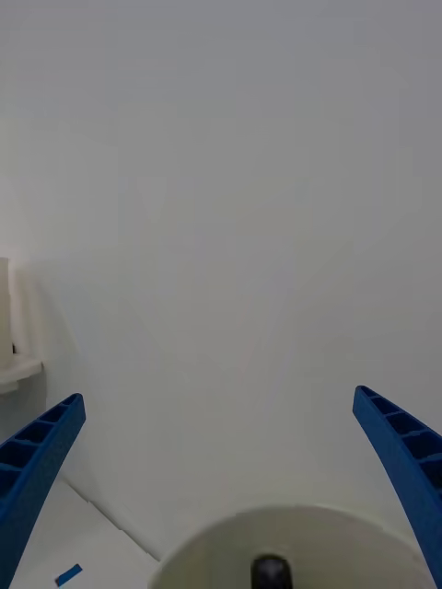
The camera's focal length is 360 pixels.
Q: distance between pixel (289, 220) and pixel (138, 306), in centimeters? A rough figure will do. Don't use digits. twenty-six centimetres
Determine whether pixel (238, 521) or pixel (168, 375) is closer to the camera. pixel (238, 521)
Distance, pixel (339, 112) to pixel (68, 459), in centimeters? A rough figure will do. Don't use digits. seventy-nine centimetres
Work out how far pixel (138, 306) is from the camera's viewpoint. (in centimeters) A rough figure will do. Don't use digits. forty-eight centimetres
